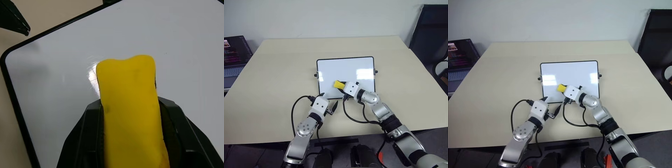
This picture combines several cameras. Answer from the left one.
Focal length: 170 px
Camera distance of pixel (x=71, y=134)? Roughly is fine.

3 in

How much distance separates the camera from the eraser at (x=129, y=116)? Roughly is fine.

3 in

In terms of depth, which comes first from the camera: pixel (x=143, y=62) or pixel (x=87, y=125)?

Pixel (x=87, y=125)

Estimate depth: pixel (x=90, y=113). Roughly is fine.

3 in

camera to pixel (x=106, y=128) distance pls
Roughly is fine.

3 in

